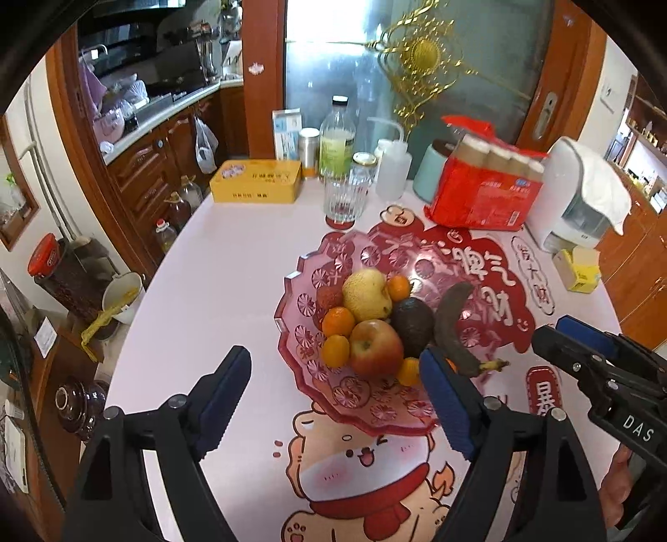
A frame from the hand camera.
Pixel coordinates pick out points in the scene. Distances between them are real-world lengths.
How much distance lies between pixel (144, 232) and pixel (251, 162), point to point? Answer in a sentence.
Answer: The segment joining pixel (144, 232) and pixel (251, 162) has a length of 96.3 cm.
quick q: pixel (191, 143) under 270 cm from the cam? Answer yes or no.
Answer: Yes.
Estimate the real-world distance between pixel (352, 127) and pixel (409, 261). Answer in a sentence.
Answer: The real-world distance between pixel (352, 127) and pixel (409, 261) is approximately 30.7 cm.
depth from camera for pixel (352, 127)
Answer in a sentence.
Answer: Measured from the camera, pixel (352, 127) is 45.4 cm away.
